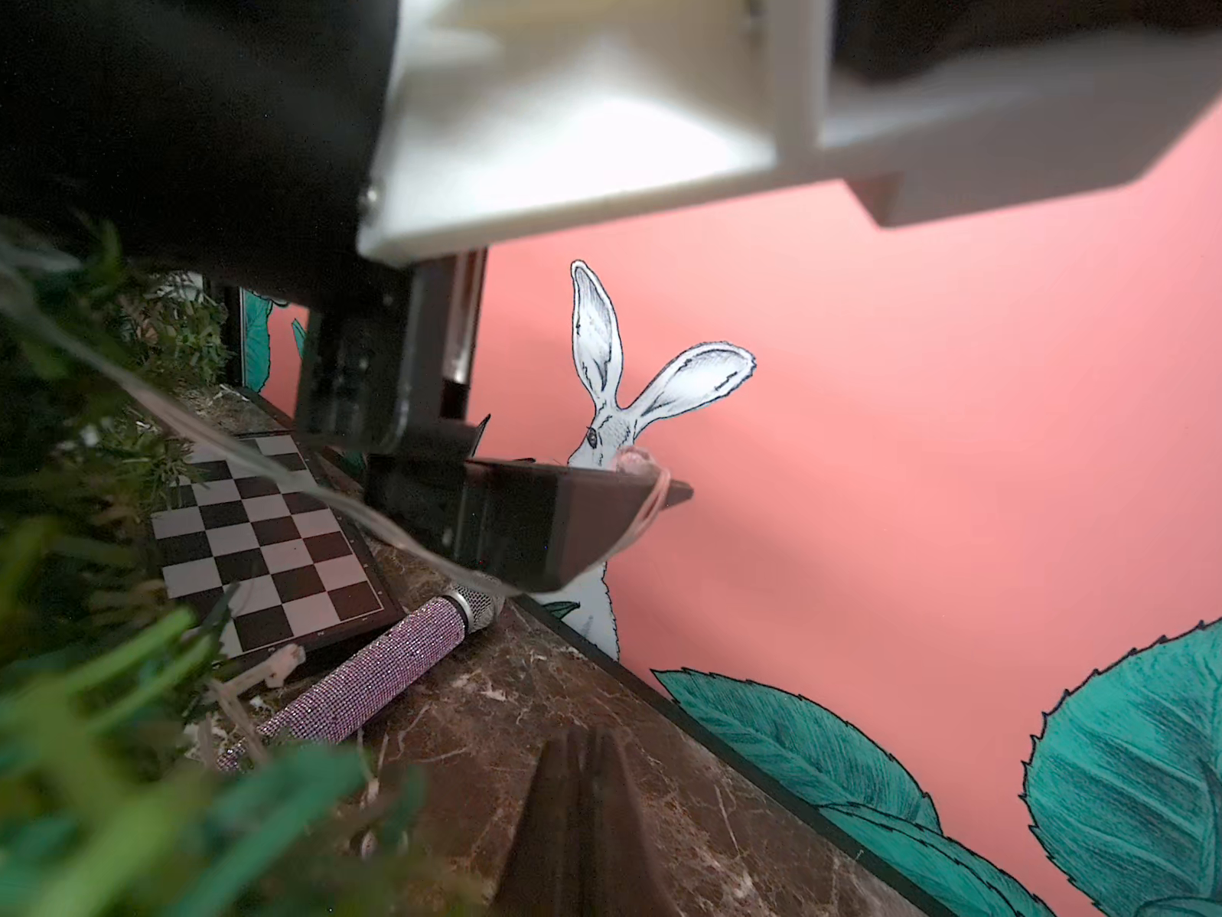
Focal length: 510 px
**Question:** Estimate the purple glittery cylinder near (362, 685)'s real width, not how big it looks in the image.
**Answer:** 3.8 cm.

**Question:** From where this photo was taken, how far away is the checkerboard near (250, 532)?
**Answer:** 43.0 cm.

**Question:** Could you estimate how far the purple glittery cylinder near (362, 685) is from the camera?
**Answer:** 34.5 cm.

**Question:** How far off is the purple glittery cylinder near (362, 685) from the checkerboard near (250, 532)?
**Answer:** 17.6 cm.

